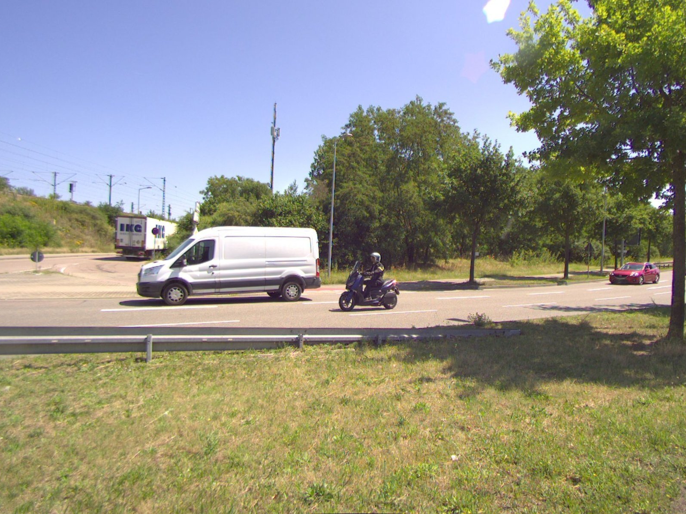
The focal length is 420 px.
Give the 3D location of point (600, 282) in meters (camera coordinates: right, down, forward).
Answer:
(16.75, 1.57, 26.76)

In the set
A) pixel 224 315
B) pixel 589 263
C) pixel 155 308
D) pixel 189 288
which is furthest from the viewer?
pixel 589 263

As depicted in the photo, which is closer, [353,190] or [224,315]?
[224,315]

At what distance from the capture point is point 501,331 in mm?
7765

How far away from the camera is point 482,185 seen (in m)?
23.7

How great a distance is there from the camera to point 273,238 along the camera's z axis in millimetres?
14473

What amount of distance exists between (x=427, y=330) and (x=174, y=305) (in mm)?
8213

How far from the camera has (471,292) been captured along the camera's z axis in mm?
18349

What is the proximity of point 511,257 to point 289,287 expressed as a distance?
106 feet

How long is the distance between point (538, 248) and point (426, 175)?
21.5m

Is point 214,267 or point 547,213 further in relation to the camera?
point 547,213

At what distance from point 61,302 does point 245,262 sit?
525cm

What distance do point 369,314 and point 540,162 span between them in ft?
17.2

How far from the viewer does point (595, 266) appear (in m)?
42.5

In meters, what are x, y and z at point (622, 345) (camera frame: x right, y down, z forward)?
(4.62, 1.40, 6.77)

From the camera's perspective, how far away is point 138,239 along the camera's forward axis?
127 feet

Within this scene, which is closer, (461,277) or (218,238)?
(218,238)

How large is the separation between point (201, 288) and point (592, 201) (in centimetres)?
2858

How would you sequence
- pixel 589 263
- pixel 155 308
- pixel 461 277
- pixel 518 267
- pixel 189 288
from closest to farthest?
pixel 155 308
pixel 189 288
pixel 461 277
pixel 518 267
pixel 589 263

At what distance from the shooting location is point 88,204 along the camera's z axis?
196 feet

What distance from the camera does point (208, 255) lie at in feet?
44.6

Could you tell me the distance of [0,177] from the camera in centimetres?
6151

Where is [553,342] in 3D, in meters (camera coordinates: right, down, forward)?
(3.52, 1.38, 6.90)
